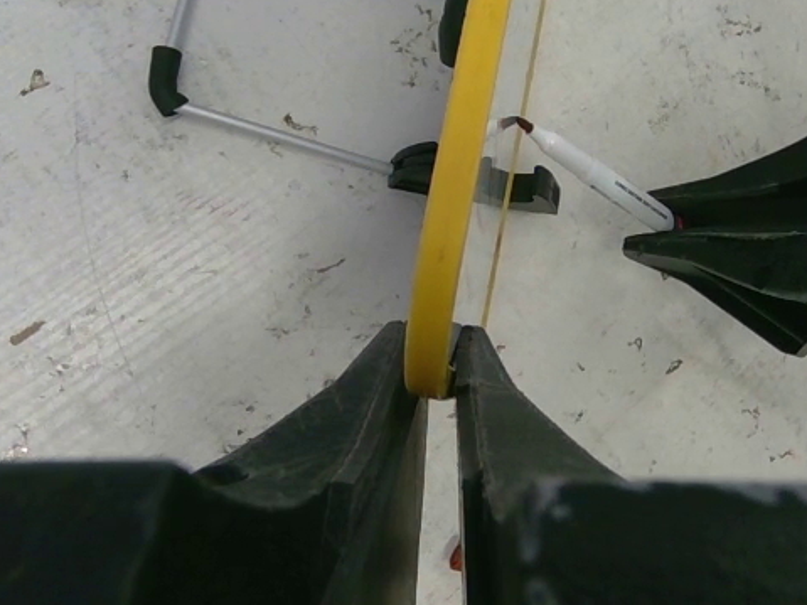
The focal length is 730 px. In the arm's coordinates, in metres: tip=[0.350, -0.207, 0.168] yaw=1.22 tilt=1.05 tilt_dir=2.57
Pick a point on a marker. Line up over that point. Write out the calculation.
Marker: pixel (657, 213)
Where the gripper would land: (314, 344)
Gap right in the picture ≈ 0.118 m
Gap up in the picture ≈ 0.051 m
Picture right, in the arm's axes = (cos(yaw), sin(yaw)) = (cos(1.22), sin(1.22)) = (0.344, 0.939)
Picture up, in the arm's axes = (-sin(yaw), cos(yaw)) = (-0.939, 0.344)
Move = gap right * picture right + gap up * picture up = 0.118 * (0.344, 0.939) + 0.051 * (-0.939, 0.344) = (-0.007, 0.128) m
New position = tip + move = (0.350, -0.207) + (-0.007, 0.128) = (0.343, -0.079) m
Length of the move = sqrt((-0.007)^2 + 0.128^2) = 0.128 m
Lined up already (within 0.02 m)? 0.128 >= 0.02, so no
